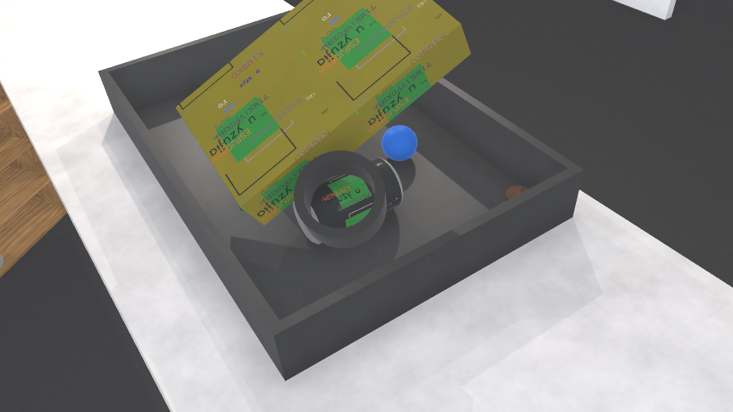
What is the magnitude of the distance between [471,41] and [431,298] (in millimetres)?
2254

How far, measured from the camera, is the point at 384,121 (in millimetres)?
699

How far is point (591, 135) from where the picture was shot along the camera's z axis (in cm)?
217.6

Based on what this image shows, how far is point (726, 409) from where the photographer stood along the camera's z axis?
1.849 ft

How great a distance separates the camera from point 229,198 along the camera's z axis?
0.816 meters

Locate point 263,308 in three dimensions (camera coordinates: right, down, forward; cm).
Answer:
(-9.8, 9.7, 58.3)

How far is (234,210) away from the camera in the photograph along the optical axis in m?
0.797

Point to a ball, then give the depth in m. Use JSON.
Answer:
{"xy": [399, 143], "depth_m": 0.821}

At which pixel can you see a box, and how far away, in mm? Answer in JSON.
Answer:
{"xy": [317, 90], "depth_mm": 690}

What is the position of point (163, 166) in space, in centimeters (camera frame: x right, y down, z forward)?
(-25.0, -4.9, 75.7)

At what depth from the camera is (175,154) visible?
896mm

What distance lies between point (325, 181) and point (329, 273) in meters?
0.111

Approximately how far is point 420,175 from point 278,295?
0.866ft

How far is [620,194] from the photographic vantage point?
193.8 cm

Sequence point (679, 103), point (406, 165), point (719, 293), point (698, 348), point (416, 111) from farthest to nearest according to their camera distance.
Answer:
point (679, 103) > point (416, 111) > point (406, 165) > point (719, 293) > point (698, 348)

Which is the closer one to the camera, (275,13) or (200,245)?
(200,245)

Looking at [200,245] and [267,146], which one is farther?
[200,245]

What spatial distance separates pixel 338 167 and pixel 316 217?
0.062m

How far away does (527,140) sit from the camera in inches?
29.79
